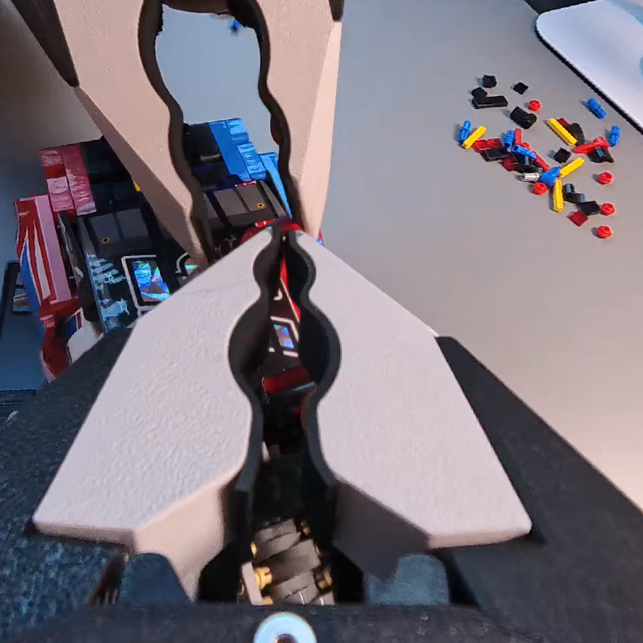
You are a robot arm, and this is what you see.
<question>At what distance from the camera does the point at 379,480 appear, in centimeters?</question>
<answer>7.2</answer>
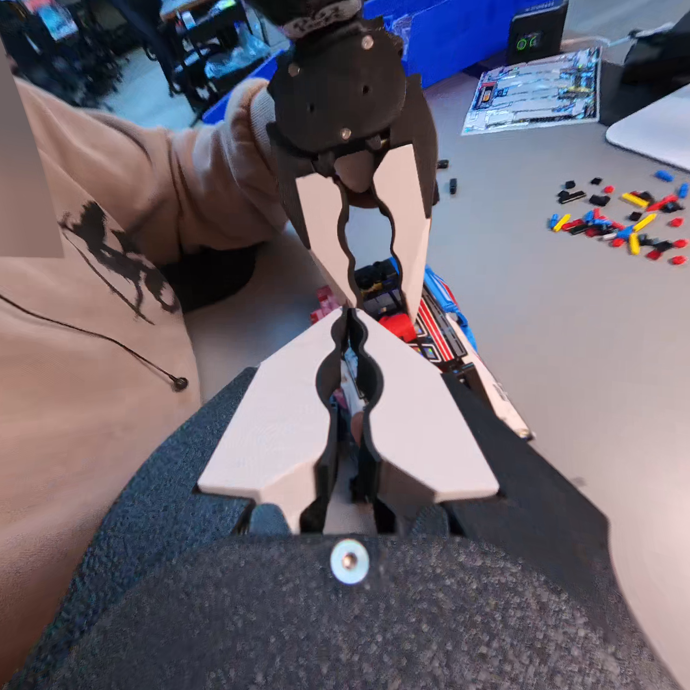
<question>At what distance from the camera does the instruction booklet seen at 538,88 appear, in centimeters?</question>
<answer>44.2</answer>
